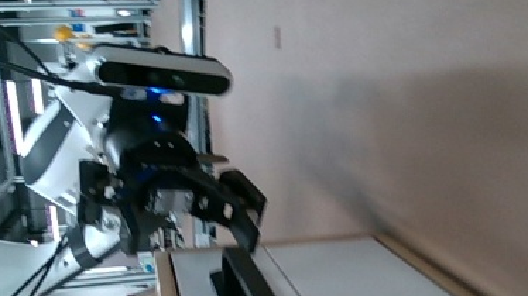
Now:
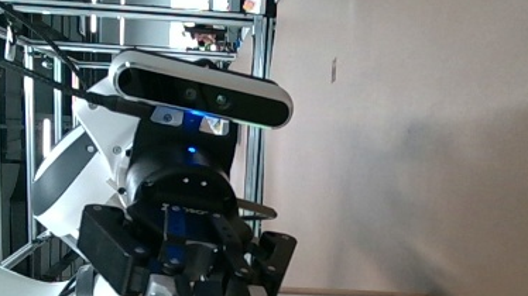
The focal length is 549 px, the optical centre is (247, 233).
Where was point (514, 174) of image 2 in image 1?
[436, 134]
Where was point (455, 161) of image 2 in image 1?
[392, 122]
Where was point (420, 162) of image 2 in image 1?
[364, 122]
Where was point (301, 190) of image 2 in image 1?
[254, 142]
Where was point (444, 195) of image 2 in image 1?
[385, 148]
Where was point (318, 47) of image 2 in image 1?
[257, 10]
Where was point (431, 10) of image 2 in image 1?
out of view
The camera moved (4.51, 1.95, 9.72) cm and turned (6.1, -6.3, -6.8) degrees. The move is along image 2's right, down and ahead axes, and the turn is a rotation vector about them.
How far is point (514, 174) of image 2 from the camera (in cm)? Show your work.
Match in image 1: (436, 134)
Lens distortion: small
With the camera's turn undone = (436, 134) rotated by (-6.1, 6.3, 6.8) degrees = (511, 218)
Disparity in y = 218 − 174 = 44 px
Pixels from centre = 218 − 233 = -15 px
Depth = (focal length × move down − pixels from centre × move ahead) / disparity = (549 × 1.95 − (-15) × 9.72) / 44 = (1070.55 − (-145.8)) / 44 = 1216.35 / 44 = 27.6 cm
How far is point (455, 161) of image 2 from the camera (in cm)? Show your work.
Match in image 1: (392, 122)
Lens distortion: small
With the camera's turn undone = (392, 122) rotated by (-6.1, 6.3, 6.8) degrees = (465, 201)
Disparity in y = 201 − 161 = 40 px
Pixels from centre = 201 − 233 = -32 px
Depth = (focal length × move down − pixels from centre × move ahead) / disparity = (549 × 1.95 − (-32) × 9.72) / 40 = (1070.55 − (-311.04)) / 40 = 1381.59 / 40 = 34.5 cm
